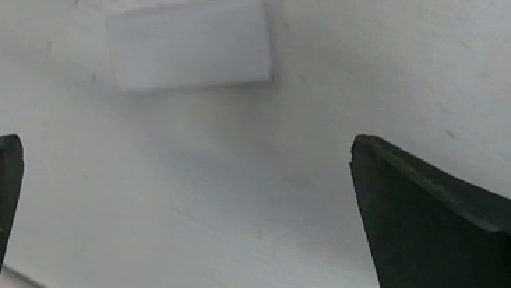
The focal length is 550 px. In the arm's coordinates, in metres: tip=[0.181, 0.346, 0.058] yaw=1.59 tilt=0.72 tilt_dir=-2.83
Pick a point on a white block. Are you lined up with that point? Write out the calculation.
White block: at (189, 44)
Where the gripper would land if it went straight down: (238, 83)
Gap right in the picture ≈ -0.019 m
Gap up in the picture ≈ 0.015 m
Picture right, in the arm's axes = (cos(yaw), sin(yaw)) = (cos(1.59), sin(1.59)) = (-0.019, 1.000)
Picture up, in the arm's axes = (-sin(yaw), cos(yaw)) = (-1.000, -0.019)
Move = gap right × picture right + gap up × picture up = -0.019 × (-0.019, 1.000) + 0.015 × (-1.000, -0.019) = (-0.015, -0.019) m
Target = tip + move = (0.181, 0.346) + (-0.015, -0.019) = (0.166, 0.327) m
Distance to move = √((-0.015)² + (-0.019)²) = 0.024 m
Lined up (within 0.02 m)? 0.024 ≥ 0.02, so no
